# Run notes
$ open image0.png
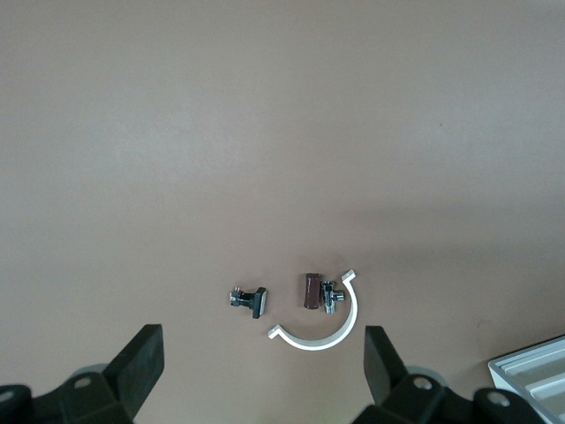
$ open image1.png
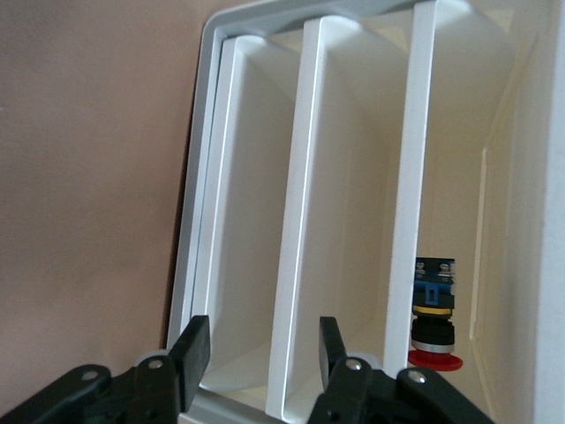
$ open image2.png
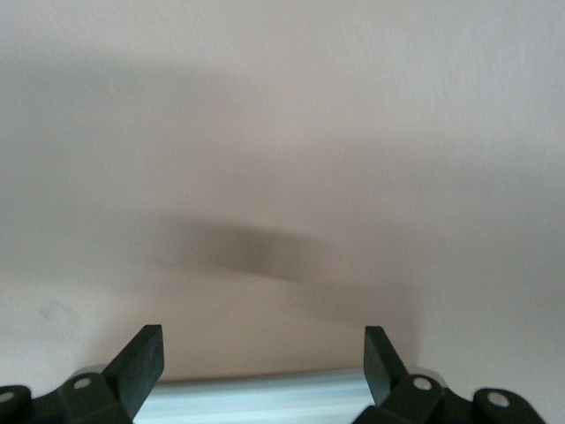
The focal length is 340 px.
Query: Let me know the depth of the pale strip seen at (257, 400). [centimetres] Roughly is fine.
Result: 25 cm
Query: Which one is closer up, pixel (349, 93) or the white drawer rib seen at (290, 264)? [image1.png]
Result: the white drawer rib seen at (290, 264)
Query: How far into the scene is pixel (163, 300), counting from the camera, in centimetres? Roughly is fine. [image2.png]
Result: 23 cm
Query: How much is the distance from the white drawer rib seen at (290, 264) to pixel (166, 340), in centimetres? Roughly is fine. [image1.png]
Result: 11 cm
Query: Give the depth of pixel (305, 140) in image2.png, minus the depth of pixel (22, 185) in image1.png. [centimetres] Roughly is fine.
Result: 4 cm
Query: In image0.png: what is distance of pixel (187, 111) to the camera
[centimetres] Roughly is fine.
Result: 60 cm
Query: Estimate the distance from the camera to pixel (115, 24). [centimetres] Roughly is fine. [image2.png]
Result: 17 cm
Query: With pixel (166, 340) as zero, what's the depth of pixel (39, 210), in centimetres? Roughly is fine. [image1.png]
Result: -9 cm
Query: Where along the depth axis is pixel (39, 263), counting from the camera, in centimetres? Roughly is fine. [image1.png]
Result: 16 cm
